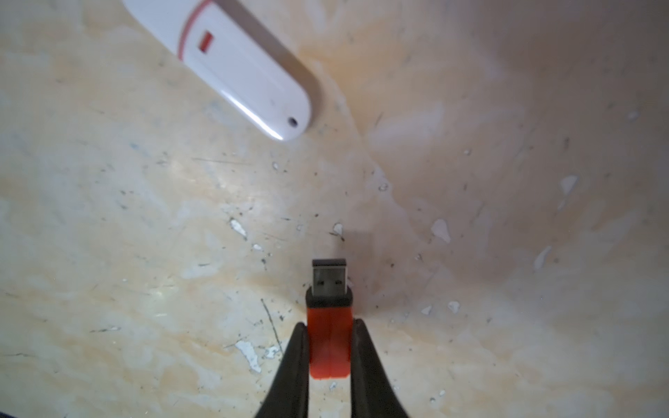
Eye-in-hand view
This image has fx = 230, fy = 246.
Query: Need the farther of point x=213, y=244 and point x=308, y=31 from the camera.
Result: point x=213, y=244
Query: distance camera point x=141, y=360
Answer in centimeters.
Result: 12.3
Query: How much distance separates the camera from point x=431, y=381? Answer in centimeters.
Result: 11.9
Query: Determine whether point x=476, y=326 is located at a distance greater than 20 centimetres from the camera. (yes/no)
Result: No
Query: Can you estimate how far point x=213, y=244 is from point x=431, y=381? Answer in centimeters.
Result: 12.3
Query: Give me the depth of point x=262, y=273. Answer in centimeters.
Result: 10.0
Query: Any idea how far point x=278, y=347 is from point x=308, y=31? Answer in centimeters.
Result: 12.4
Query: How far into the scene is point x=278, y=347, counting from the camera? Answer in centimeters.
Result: 11.5
